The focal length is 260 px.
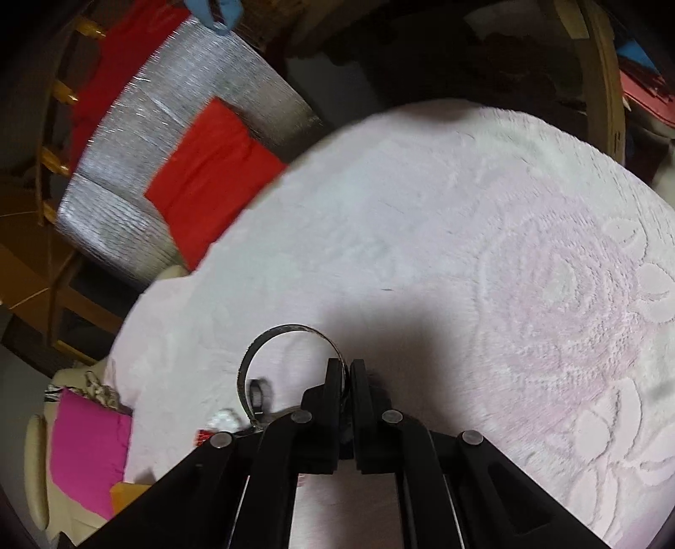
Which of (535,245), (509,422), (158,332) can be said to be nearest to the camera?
(509,422)

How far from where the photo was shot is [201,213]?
61.7 cm

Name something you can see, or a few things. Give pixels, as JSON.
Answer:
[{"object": "dark metal open bangle", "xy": [268, 336]}]

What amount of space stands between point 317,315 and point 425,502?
0.178 meters

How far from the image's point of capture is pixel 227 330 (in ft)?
0.966

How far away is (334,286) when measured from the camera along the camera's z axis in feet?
0.720

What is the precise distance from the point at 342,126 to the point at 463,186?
29.92 inches

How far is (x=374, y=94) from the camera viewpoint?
69.7 cm

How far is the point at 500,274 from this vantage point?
14.1 cm

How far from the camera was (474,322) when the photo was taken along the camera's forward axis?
5.45 inches

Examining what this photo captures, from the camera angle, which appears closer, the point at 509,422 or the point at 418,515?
the point at 418,515

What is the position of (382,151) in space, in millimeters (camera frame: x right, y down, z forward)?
(51, -181, 285)

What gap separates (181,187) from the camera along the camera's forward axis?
0.618 m

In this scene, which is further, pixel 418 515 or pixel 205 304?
pixel 205 304

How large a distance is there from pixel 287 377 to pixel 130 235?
993 mm

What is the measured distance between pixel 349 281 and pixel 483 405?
0.139m

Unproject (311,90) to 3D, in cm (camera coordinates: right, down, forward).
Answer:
(-9.8, -66.5, 63.6)

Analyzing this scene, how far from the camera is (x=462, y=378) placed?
0.421 ft
